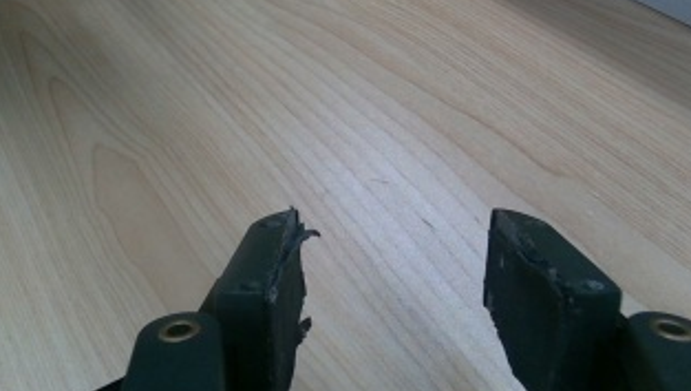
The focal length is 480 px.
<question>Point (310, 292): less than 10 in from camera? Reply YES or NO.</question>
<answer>YES.</answer>
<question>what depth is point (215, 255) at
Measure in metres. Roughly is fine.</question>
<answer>0.18 m.</answer>
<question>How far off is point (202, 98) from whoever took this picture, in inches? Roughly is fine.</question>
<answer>9 in.</answer>
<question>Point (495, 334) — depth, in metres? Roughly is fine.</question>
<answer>0.15 m.</answer>
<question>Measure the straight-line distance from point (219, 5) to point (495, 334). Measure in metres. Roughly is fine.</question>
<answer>0.21 m.</answer>
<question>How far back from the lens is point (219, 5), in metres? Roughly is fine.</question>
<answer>0.25 m.</answer>
